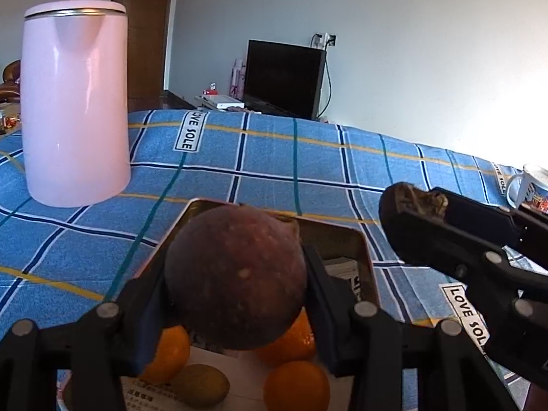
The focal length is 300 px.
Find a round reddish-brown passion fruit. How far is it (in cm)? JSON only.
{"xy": [236, 277], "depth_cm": 7.8}
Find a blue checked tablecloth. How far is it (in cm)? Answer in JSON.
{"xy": [270, 160], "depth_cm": 41.9}
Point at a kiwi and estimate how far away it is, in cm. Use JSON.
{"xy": [201, 385], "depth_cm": 12.5}
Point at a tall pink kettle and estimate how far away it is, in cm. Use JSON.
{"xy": [75, 103], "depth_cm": 25.8}
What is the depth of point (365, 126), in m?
1.54
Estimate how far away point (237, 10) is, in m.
2.49
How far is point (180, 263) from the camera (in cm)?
8.6
